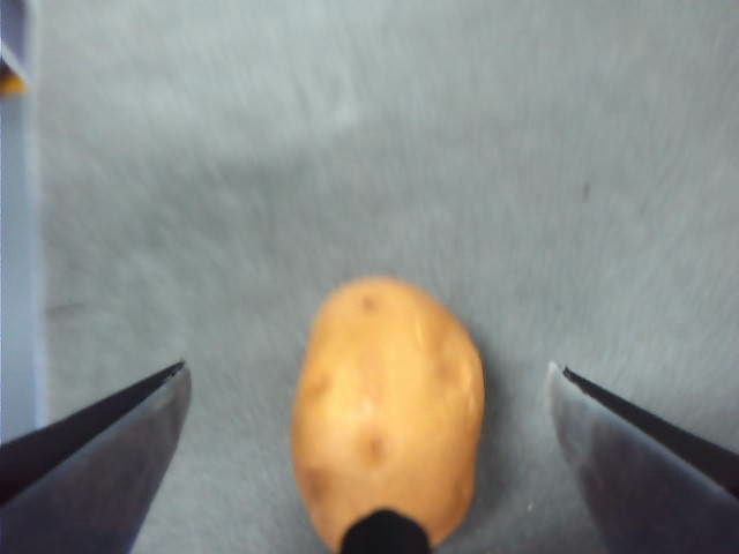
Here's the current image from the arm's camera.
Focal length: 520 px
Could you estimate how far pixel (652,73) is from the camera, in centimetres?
27.8 cm
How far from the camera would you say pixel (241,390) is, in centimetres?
21.0 cm
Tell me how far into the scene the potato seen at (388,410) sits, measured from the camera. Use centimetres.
15.1 cm
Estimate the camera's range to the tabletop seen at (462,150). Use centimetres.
26.0 cm
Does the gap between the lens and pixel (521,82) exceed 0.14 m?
yes
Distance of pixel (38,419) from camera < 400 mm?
yes
